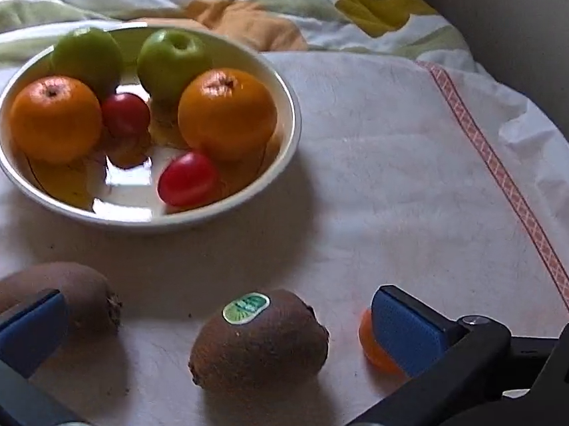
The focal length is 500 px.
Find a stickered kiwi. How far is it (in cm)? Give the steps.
Position in the image: (259, 339)
Edges: (191, 348), (328, 333)
Span in the image = √((328 - 191)² + (348 - 333)²) = 138 px
Real span ≈ 6.3 cm
Distance from the camera = focal length × real span / span in the image = 500 × 6.3 / 138 = 22.8 cm
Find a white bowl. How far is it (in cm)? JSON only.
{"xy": [15, 145], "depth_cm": 29.5}
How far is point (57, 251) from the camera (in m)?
0.274
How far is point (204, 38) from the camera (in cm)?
37.8
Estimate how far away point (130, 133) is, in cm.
31.7
